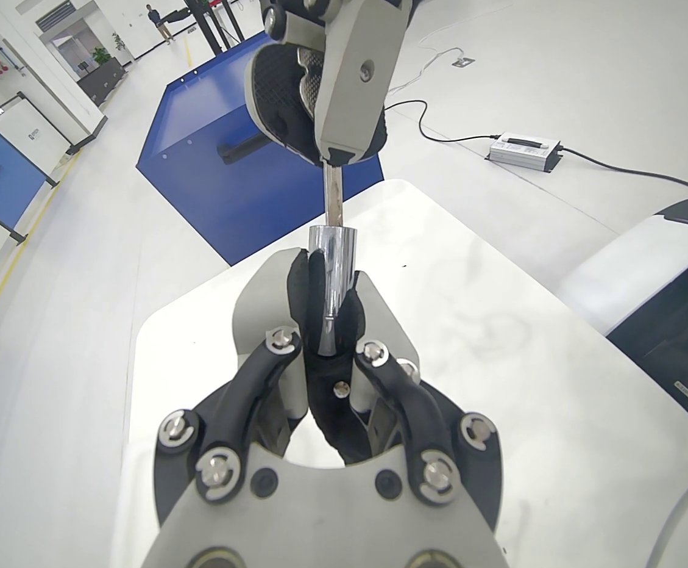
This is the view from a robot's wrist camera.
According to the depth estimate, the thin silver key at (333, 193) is 0.115 m from the camera.
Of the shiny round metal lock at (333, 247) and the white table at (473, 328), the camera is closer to the shiny round metal lock.
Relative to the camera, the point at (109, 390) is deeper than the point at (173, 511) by 1.238 m.
